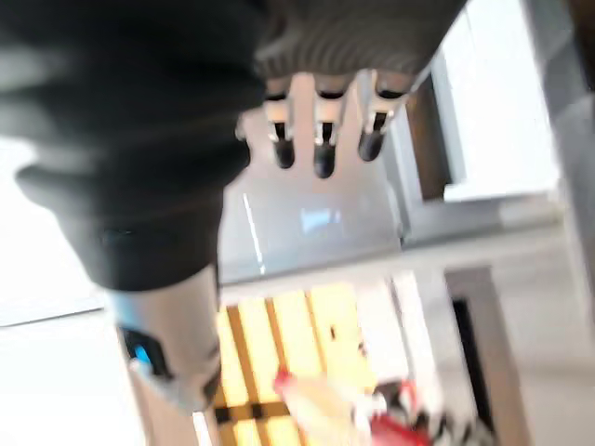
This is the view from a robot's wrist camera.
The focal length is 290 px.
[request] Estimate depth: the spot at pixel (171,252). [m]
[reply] 0.071 m.
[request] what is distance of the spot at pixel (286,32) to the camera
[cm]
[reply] 6.4 cm.
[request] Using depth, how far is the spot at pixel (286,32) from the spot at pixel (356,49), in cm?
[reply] 2.1 cm.
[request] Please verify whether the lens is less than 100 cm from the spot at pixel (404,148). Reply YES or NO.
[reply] YES.
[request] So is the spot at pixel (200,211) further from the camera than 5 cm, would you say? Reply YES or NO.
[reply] YES.
